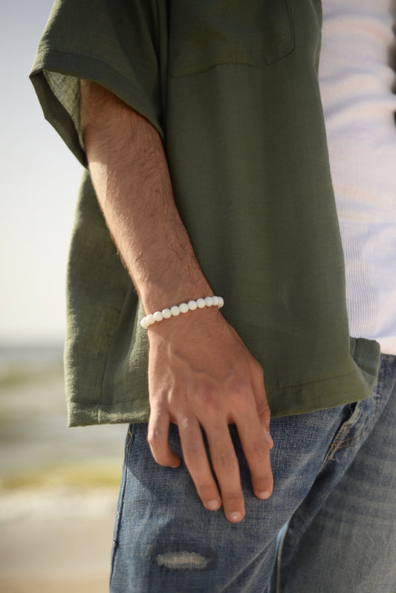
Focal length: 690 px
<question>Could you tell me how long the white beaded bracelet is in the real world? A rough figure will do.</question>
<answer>70 mm</answer>
